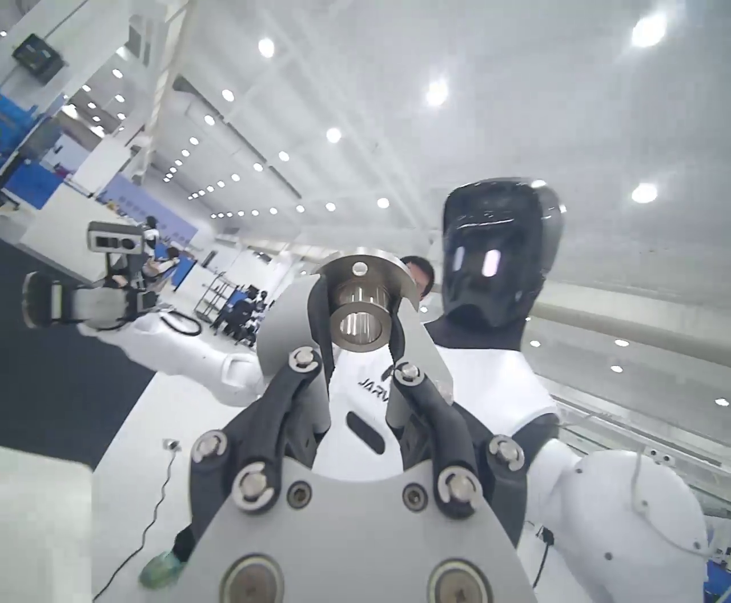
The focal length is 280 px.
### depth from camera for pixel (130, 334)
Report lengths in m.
About 0.455 m from the camera.

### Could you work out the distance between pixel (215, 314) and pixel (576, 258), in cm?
About 852.1 cm, straight-line.

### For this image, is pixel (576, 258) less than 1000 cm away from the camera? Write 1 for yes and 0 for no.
1

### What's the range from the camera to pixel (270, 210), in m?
Depth: 9.110 m.

